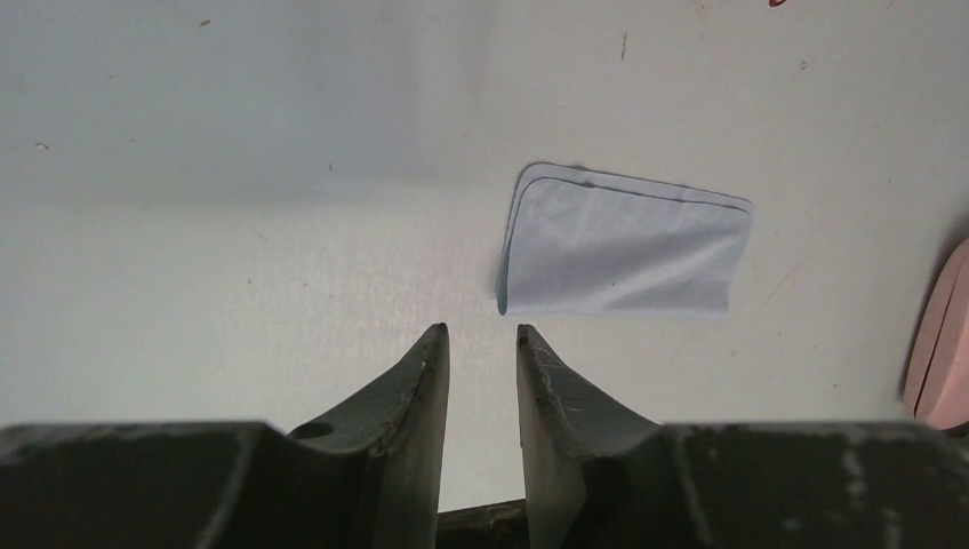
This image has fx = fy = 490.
<question>Before the grasp: does the cloth fit within a 90 millimetres grip aperture?</question>
<answer>Yes.</answer>
<question>camera to the pink case distance pls
Spell it out.</question>
<answer>Three hundred fifty-four millimetres.</answer>
